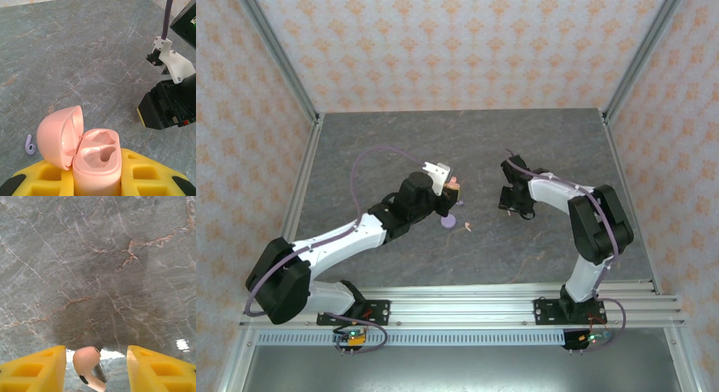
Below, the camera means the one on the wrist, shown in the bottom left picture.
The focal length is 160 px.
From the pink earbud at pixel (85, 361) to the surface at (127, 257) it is 63 mm.
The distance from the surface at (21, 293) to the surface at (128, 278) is 63 mm.
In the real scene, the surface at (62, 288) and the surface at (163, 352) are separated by 69 mm, point to point.
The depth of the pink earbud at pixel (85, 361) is 92 mm.
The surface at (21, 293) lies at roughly 96 mm from the camera.
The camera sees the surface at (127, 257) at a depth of 83 mm.
